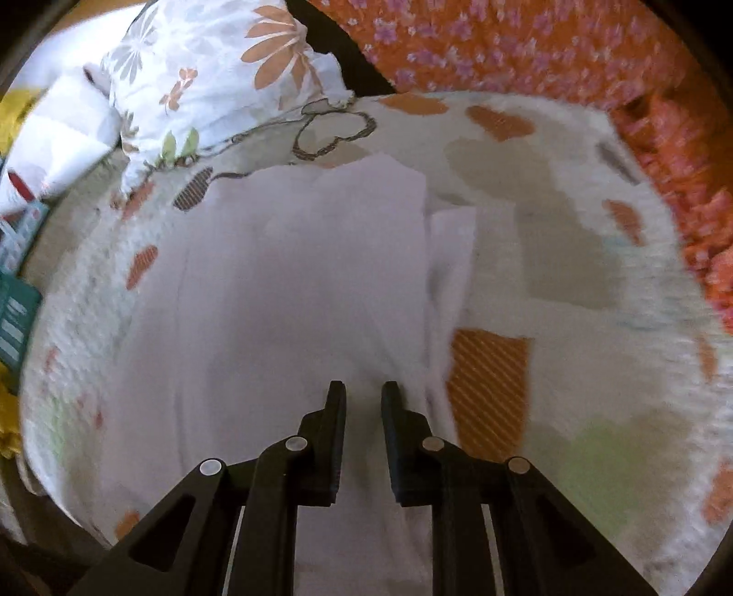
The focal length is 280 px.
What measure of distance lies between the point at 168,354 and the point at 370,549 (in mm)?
146

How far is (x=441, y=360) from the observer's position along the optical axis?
0.434ft

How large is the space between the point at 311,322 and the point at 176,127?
413mm

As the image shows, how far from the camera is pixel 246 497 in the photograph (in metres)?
0.063

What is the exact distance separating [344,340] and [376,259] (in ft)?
0.153

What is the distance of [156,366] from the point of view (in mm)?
131

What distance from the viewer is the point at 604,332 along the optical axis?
14.7cm

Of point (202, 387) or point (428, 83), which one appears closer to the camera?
point (202, 387)

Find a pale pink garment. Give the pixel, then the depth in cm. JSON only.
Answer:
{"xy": [293, 293], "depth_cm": 14.0}

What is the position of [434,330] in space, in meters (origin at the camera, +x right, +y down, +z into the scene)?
(0.036, 0.007, 0.136)

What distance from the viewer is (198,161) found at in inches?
12.61

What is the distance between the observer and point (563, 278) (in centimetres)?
16.9

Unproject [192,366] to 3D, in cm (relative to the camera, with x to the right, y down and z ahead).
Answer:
(-9.1, 2.7, 13.0)

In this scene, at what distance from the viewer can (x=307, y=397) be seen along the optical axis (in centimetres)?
12.2

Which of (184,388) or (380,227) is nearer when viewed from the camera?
(184,388)

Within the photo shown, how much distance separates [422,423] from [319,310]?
0.074 meters

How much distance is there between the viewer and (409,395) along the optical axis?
121 mm

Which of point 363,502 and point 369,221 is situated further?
point 369,221
